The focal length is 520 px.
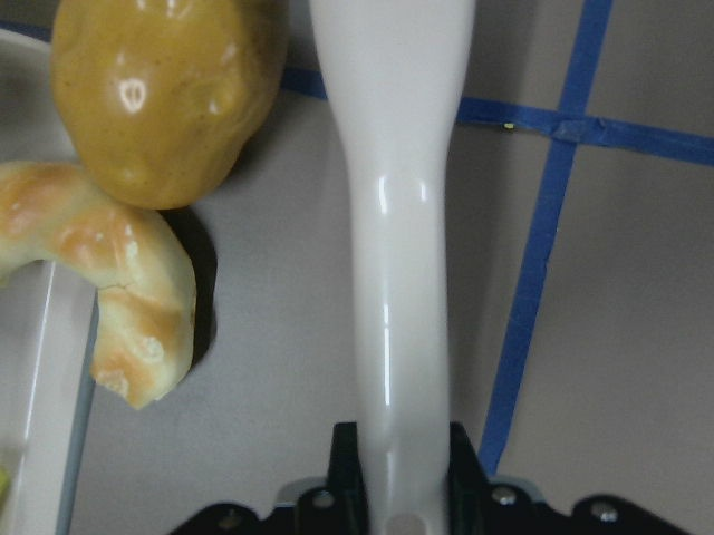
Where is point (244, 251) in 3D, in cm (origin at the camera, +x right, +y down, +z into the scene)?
(-4.4, -0.6, 20.1)

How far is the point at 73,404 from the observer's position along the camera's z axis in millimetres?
211

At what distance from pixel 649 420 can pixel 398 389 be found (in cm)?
13.3

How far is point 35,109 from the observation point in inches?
7.65

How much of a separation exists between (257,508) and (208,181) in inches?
5.29

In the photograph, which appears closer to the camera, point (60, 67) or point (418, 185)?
point (418, 185)

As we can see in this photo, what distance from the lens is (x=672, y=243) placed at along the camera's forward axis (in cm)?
19.3

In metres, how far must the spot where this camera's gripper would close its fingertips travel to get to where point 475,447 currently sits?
0.059

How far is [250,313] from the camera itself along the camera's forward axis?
20.3 centimetres

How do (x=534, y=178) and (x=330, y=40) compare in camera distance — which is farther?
(x=534, y=178)

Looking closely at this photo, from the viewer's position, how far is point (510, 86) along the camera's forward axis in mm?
189

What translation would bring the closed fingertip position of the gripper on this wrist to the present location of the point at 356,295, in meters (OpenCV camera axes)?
(-0.012, -0.051, -0.032)

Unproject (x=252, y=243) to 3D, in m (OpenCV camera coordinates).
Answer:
(-0.041, -0.009, 0.200)

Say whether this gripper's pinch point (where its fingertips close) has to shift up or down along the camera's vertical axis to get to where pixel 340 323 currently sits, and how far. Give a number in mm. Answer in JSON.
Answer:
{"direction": "up", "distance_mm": 36}

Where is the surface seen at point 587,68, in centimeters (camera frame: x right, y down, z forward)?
(8.2, -7.2, 18.7)

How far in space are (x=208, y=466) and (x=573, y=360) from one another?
15.2 centimetres

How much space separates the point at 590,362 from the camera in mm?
200

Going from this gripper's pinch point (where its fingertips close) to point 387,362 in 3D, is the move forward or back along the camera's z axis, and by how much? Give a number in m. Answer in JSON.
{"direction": "back", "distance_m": 0.036}

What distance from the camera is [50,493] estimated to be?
217mm

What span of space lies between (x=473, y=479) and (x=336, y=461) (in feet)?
0.112

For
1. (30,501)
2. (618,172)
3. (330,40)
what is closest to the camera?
(330,40)

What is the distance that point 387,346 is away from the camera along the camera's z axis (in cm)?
12.3

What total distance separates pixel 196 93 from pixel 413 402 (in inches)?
4.20

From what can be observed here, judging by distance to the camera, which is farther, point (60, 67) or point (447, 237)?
point (447, 237)

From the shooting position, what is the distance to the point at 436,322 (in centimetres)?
12.5

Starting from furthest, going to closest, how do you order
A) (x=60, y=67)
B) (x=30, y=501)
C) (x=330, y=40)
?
(x=30, y=501), (x=60, y=67), (x=330, y=40)

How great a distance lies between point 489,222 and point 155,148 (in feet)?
0.388
